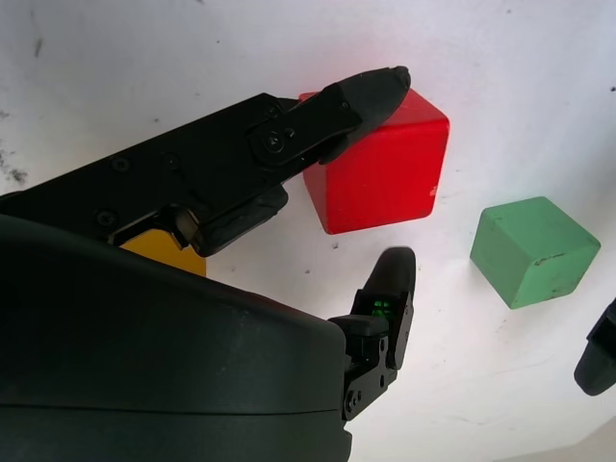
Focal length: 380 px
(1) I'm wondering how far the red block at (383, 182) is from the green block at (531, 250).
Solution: 0.123m
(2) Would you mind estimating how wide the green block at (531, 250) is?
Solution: 0.074m
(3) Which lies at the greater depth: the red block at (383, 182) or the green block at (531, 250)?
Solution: The green block
